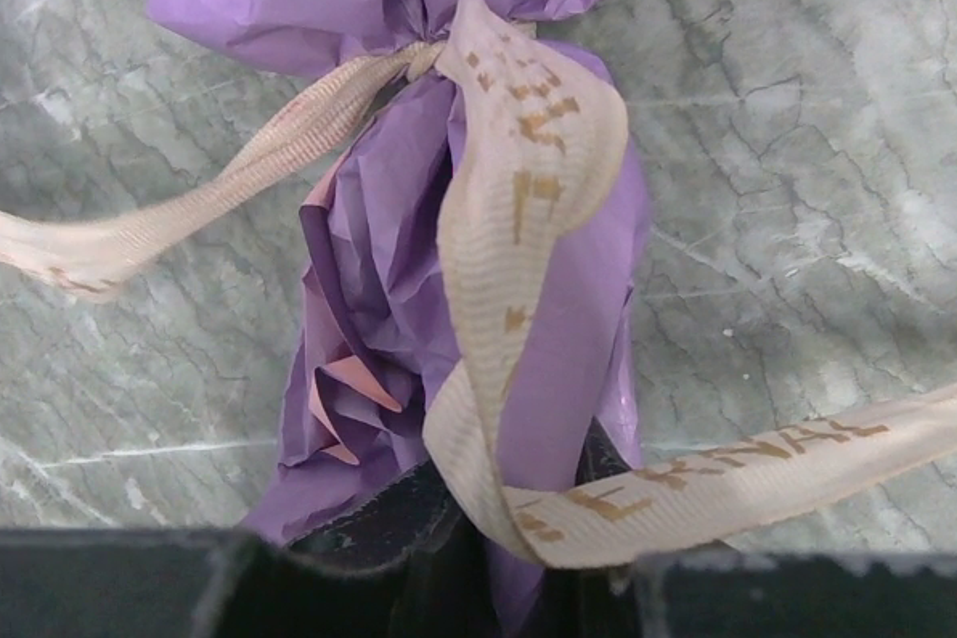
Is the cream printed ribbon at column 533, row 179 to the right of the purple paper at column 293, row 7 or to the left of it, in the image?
Right.
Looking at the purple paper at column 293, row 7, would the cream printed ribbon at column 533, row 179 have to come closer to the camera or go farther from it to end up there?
Farther.
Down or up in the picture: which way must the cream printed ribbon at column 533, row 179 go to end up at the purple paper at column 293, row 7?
Up.
